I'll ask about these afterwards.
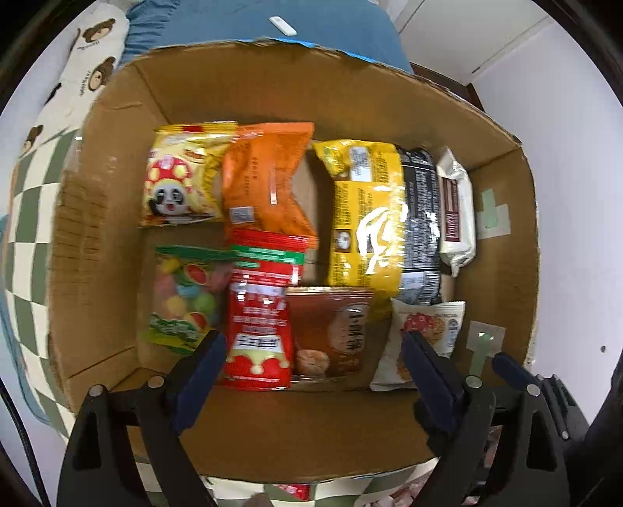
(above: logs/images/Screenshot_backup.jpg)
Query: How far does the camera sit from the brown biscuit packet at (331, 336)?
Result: Roughly 18.3 centimeters from the viewpoint.
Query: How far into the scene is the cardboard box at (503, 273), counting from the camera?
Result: Close to 17.1 centimeters.
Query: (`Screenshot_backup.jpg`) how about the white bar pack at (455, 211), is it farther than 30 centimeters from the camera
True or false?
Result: False
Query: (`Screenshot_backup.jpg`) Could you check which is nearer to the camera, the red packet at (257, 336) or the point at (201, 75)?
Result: The point at (201, 75) is in front.
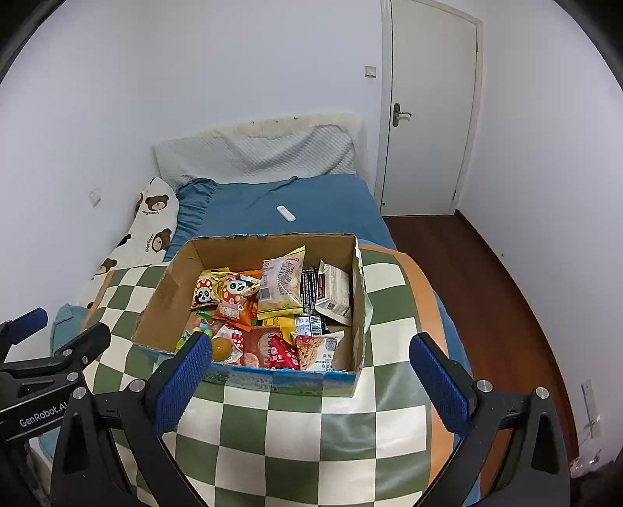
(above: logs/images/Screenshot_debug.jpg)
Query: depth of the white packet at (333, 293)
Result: That's 40.0 centimeters.
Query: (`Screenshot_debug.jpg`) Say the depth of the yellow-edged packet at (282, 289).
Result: 37.8 centimeters or so.
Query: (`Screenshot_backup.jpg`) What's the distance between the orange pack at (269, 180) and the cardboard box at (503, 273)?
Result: Estimated: 22.3 centimeters.
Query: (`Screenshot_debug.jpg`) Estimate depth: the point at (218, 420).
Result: 31.0 centimeters from the camera.
